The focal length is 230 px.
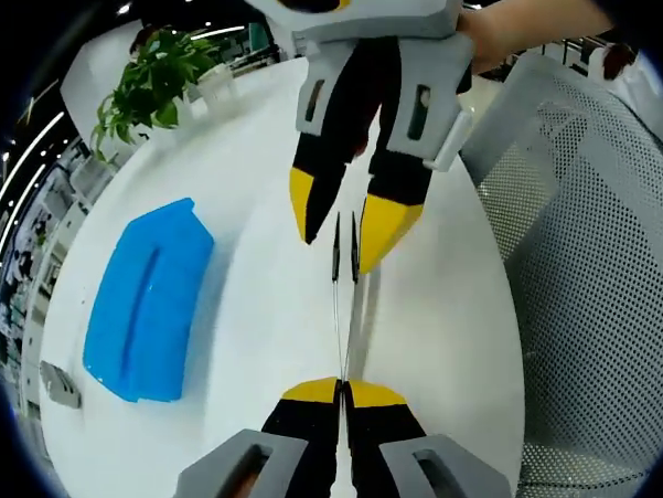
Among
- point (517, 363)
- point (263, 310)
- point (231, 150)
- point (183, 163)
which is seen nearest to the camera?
point (517, 363)

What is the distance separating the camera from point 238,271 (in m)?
0.18

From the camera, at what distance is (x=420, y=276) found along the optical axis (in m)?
0.15

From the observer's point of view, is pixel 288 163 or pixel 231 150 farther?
pixel 231 150

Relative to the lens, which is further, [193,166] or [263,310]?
[193,166]

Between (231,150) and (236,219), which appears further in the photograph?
(231,150)

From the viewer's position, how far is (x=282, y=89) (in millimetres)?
521

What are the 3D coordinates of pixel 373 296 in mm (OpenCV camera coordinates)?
(28, 31, 150)

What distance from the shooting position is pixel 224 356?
143 mm

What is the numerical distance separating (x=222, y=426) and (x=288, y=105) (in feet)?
1.69

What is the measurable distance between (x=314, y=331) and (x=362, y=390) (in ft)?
0.20

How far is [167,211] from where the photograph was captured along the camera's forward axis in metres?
0.18

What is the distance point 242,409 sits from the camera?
0.12 m

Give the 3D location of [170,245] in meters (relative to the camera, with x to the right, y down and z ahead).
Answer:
(-0.125, -0.005, 0.149)

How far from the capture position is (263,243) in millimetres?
196

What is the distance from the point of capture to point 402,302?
144 mm

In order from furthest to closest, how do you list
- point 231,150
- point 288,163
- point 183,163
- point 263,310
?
point 183,163 > point 231,150 > point 288,163 > point 263,310

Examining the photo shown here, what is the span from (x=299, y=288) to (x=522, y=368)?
16.7cm

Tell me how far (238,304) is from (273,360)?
0.05m

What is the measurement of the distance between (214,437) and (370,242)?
0.17 m

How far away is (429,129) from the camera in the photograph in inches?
3.16

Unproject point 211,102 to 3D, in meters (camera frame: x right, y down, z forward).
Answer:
(-0.280, -0.342, 0.406)

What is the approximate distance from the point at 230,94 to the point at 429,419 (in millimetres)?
631
